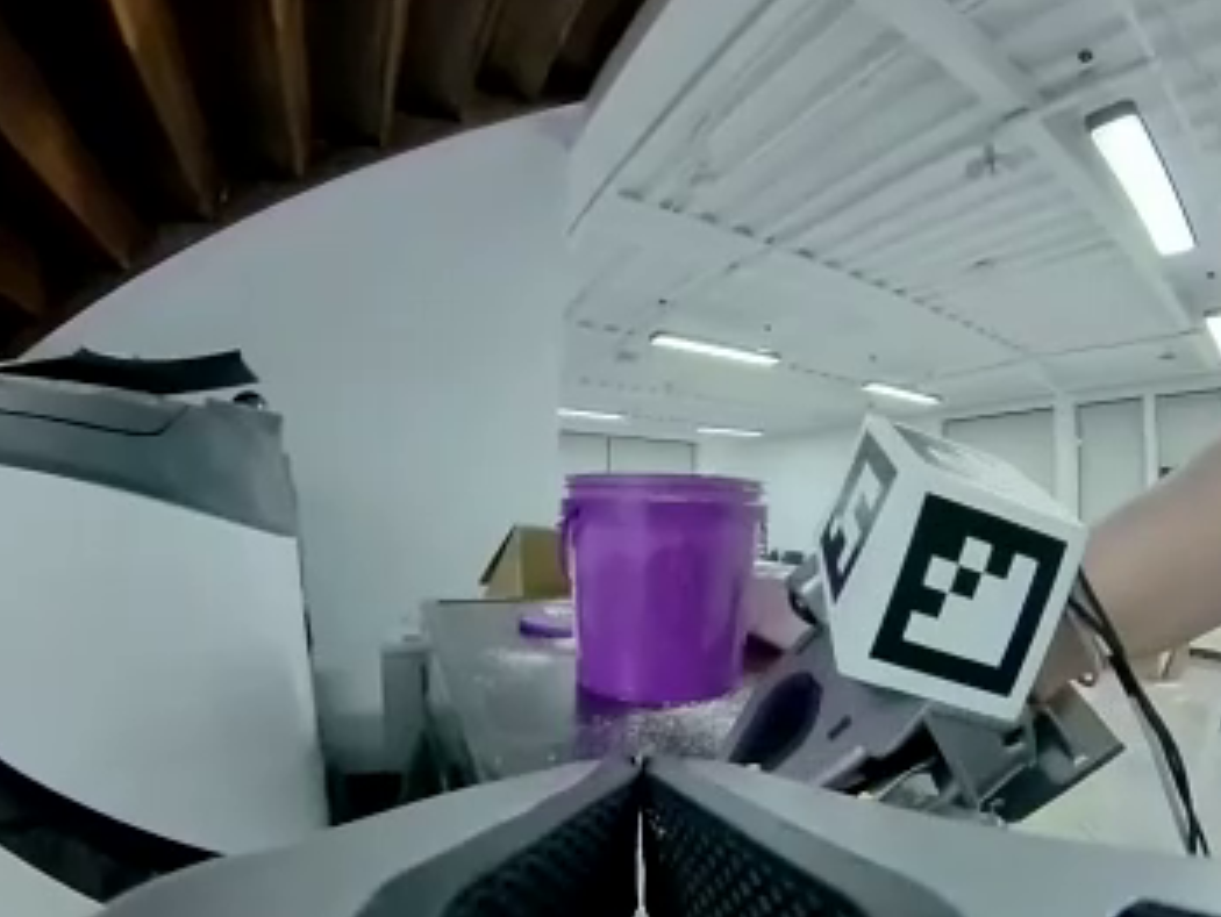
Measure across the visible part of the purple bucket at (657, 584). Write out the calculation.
Actual span ≈ 13.3 cm
Edges: (573, 592), (748, 592)
Apparent span = 748 − 573 = 175 px
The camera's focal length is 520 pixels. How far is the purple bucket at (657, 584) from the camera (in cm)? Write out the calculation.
Distance from the camera = focal length × actual span ÷ apparent span = 520 × 13.3 ÷ 175 = 39.5 cm
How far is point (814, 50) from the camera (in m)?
1.492
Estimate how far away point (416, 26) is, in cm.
107.8
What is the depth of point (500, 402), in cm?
173.2
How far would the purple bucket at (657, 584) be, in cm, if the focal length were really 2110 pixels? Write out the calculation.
Distance from the camera = focal length × actual span ÷ apparent span = 2110 × 13.3 ÷ 175 = 160.4 cm
